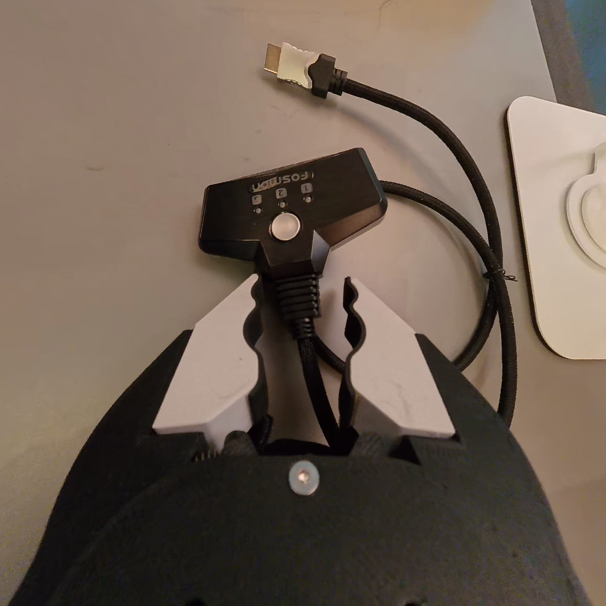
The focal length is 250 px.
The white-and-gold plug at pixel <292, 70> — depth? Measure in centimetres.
17.4 cm

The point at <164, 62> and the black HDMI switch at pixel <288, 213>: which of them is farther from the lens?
the point at <164, 62>

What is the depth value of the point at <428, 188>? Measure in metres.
0.193 m

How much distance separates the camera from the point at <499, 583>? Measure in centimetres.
3.8 cm

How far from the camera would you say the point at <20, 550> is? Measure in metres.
0.114 m

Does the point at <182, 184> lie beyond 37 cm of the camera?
no

